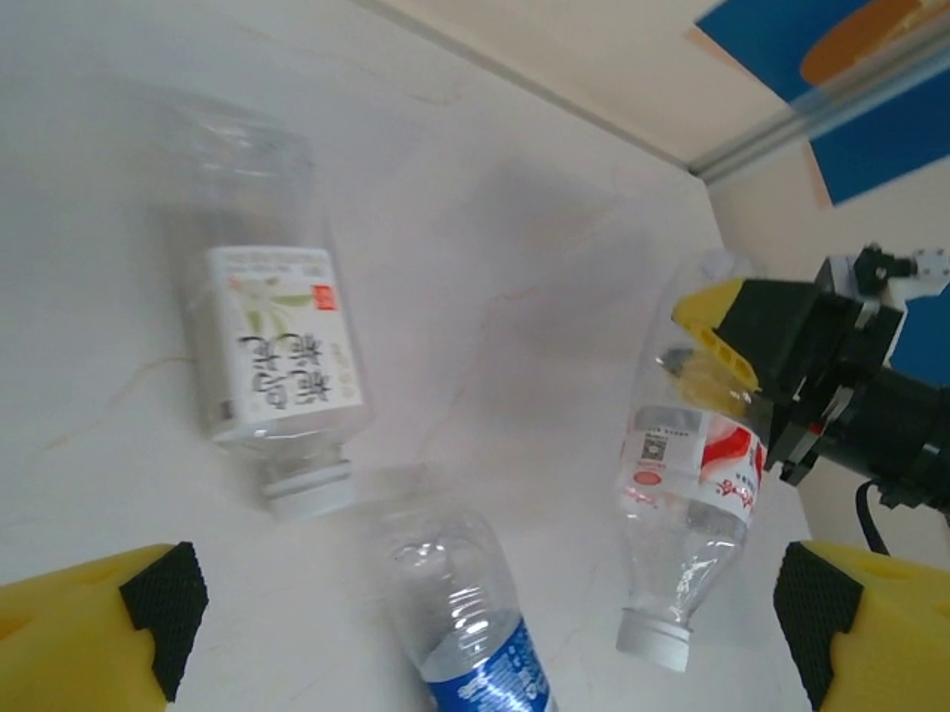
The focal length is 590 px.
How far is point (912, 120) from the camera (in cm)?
67.5
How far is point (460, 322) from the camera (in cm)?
41.0
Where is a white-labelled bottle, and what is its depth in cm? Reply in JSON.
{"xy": [282, 384], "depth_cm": 25.6}
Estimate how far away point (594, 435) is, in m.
0.47
